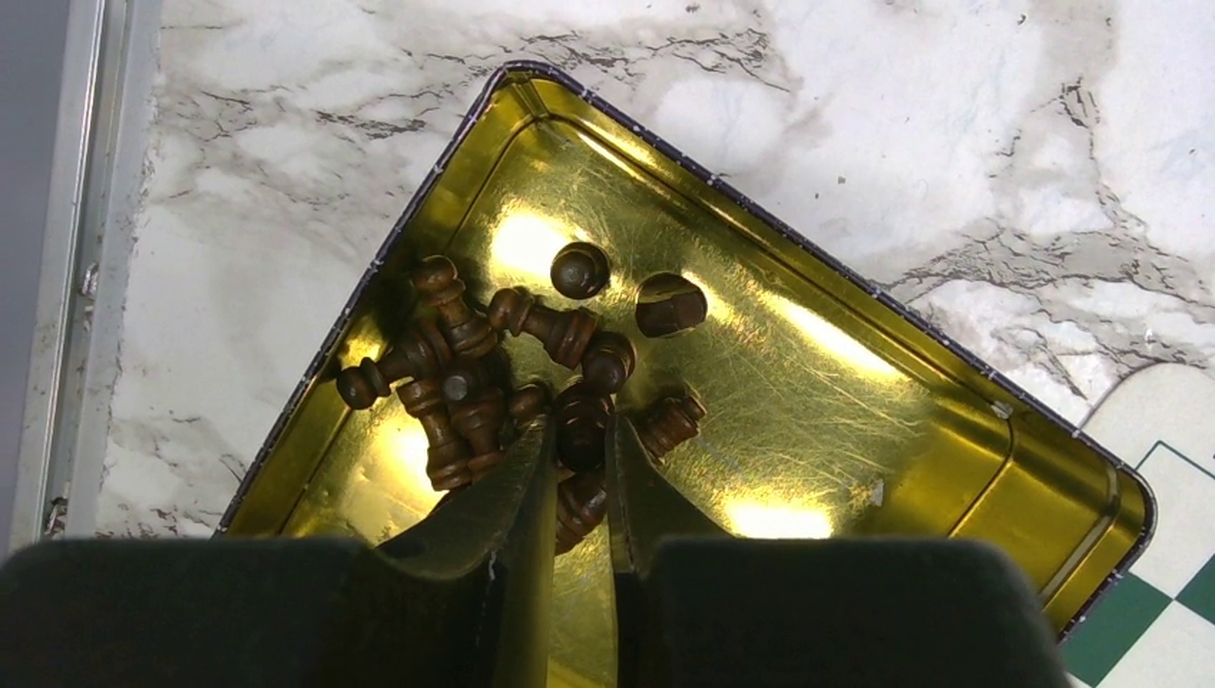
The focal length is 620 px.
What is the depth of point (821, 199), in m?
0.174
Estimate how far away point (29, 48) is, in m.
0.187
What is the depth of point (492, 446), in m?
0.164
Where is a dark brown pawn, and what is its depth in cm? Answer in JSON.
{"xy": [563, 328], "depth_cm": 16.2}
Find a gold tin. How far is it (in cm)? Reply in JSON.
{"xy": [871, 436], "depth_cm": 18.2}
